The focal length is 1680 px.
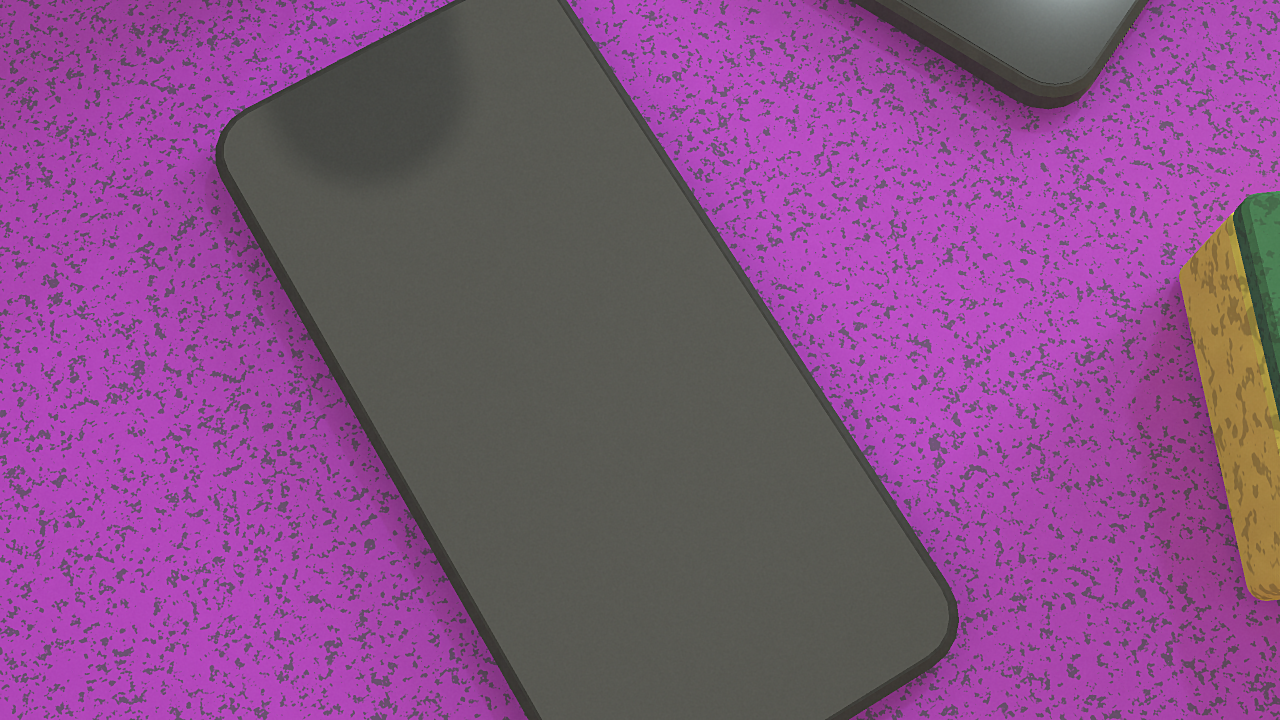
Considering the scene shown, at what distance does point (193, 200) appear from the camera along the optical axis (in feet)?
1.03

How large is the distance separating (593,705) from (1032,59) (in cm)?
14.5

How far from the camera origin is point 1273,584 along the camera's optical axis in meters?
0.28

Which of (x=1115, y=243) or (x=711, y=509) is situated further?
(x=1115, y=243)

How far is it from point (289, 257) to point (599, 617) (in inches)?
3.38

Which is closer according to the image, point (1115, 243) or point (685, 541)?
point (685, 541)

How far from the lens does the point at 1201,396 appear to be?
306 mm

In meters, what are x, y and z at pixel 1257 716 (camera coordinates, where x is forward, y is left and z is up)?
(0.289, -0.106, -0.061)

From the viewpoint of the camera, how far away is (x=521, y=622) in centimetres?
28.4

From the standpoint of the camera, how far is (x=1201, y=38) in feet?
1.07

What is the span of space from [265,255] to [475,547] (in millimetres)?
67

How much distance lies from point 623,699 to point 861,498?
0.176 feet

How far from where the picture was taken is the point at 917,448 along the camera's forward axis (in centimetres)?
30.2

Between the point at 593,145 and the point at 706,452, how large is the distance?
0.06 meters

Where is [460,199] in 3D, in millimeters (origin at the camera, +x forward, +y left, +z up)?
(307, 33, 29)

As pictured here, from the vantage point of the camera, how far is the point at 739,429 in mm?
294

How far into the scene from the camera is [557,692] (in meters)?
0.28

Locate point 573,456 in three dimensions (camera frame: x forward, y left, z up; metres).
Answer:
(0.293, 0.012, -0.017)

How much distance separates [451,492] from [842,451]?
2.69 inches

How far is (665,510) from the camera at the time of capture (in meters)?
0.29
